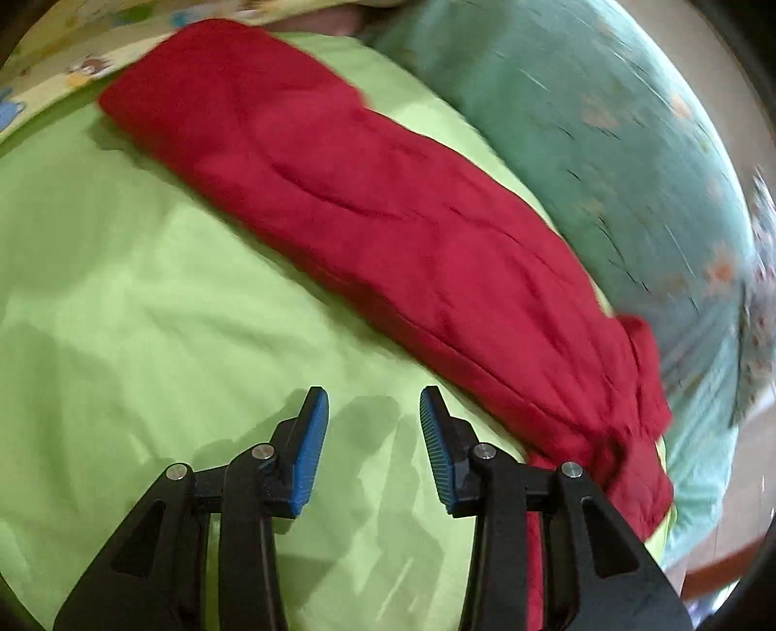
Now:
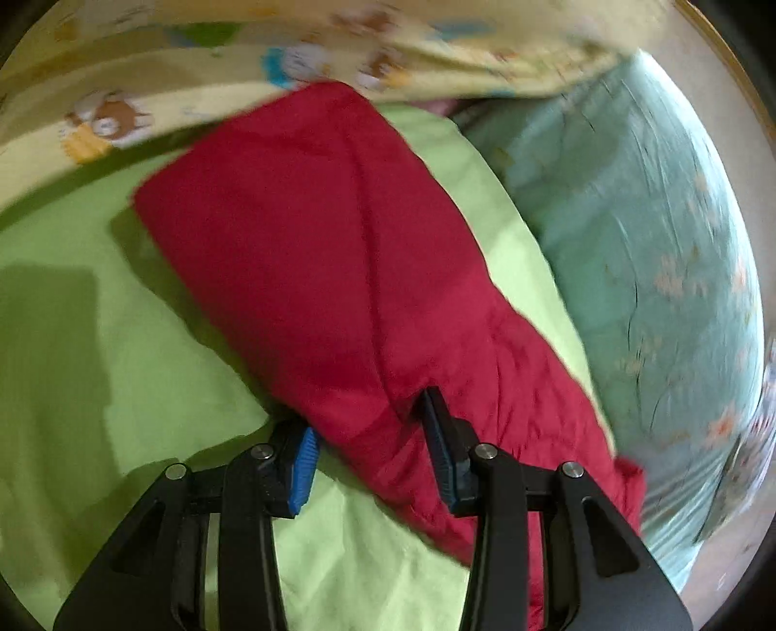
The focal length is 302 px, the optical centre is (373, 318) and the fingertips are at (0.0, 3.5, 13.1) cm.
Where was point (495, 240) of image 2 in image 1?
[403, 108]
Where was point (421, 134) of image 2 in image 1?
[318, 47]
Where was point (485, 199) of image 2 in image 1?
[390, 82]
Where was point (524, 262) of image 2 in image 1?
[441, 123]
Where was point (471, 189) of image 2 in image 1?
[373, 76]
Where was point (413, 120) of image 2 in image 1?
[310, 40]
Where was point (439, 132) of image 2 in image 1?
[338, 45]
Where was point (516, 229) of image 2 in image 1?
[428, 101]
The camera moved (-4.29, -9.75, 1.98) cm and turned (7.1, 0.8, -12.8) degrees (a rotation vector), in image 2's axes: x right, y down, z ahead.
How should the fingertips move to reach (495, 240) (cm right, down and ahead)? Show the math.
Same point in image 1: (403, 108)
Lens distortion: too large to triangulate
Depth by eye ≈ 25.5 cm
Right of the camera ≈ 11.2 cm
Down from the camera ≈ -7.2 cm
Offset = (right, down, depth) − fingertips = (11.2, -7.2, 25.5) − (0.0, 3.5, 13.1) = (11.2, -10.7, 12.4) cm
Between the fingers? no
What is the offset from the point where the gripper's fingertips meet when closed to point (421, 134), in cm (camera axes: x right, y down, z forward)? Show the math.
Same point in image 1: (318, 47)
Lens distortion: too large to triangulate
Depth by eye ≈ 23.4 cm
Right of the camera ≈ 4.3 cm
Down from the camera ≈ -16.6 cm
Offset = (right, down, depth) − fingertips = (4.3, -16.6, 23.4) − (0.0, 3.5, 13.1) = (4.3, -20.1, 10.3) cm
Between the fingers? no
